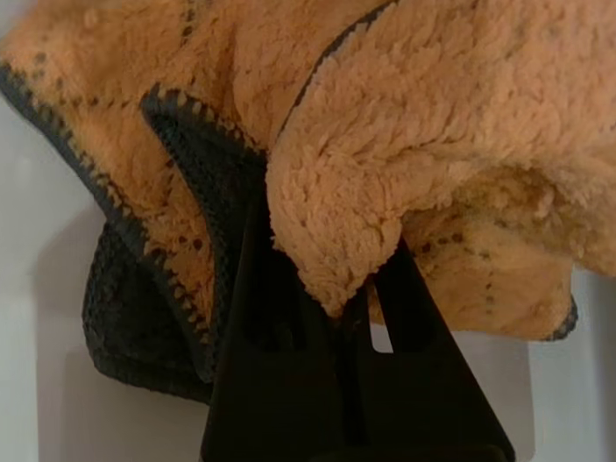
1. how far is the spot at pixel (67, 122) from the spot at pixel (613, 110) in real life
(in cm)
Around 9.0cm, point to point.
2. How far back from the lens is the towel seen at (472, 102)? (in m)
0.076m, roughly.
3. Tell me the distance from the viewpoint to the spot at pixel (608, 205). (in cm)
The camera is 8.4cm from the spot at pixel (608, 205).
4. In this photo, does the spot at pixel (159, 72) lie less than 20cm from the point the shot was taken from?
Yes.
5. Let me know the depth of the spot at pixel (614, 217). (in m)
That's 0.085m.
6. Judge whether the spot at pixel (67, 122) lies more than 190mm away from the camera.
No.
